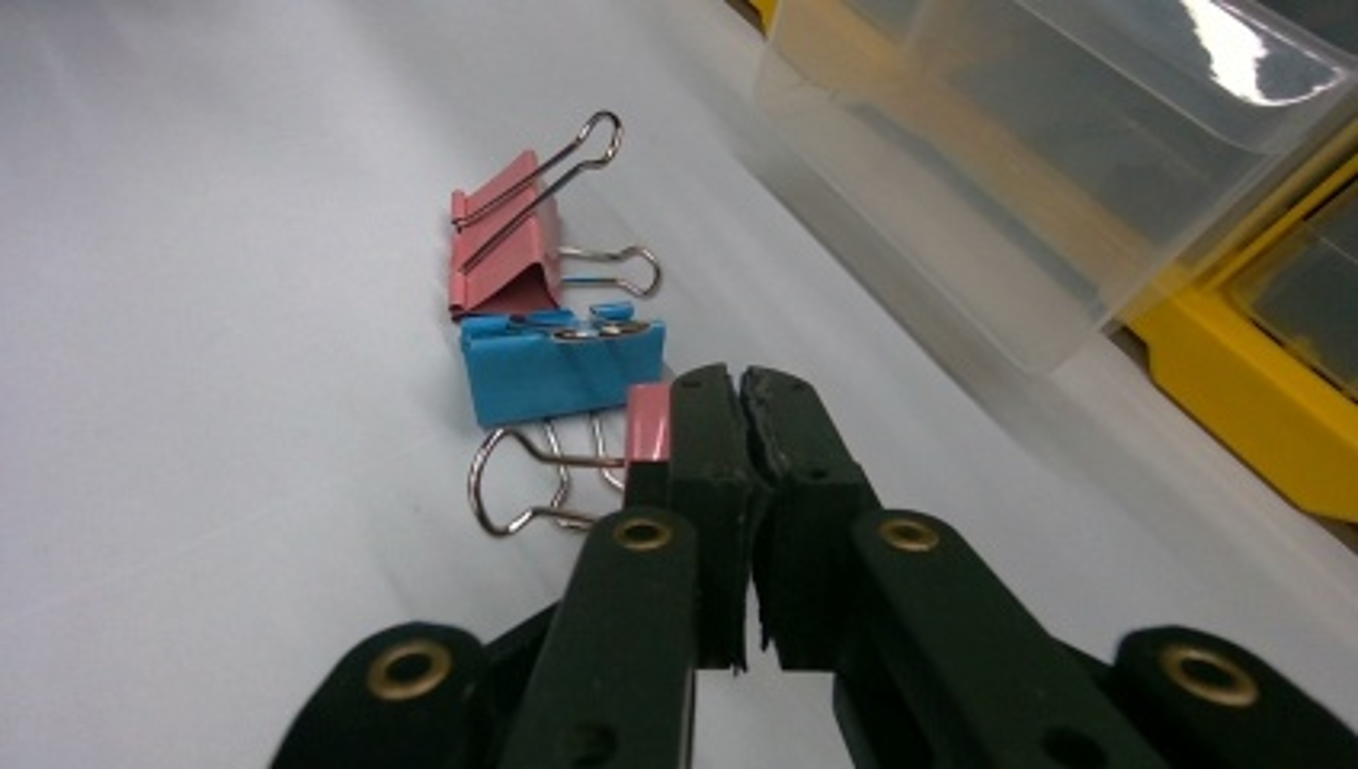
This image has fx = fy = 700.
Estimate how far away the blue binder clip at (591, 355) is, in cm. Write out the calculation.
True size ~ 4.1 cm
Opposite edges: (469, 373), (662, 346)
Size in the image = sqrt((662 - 469)**2 + (373 - 346)**2) = 195 px
Distance from the camera = focal length * true size / size in the image = 700 * 4.1 / 195 = 14.7 cm
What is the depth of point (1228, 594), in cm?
16.7
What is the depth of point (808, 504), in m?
0.08
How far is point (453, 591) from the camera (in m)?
0.13
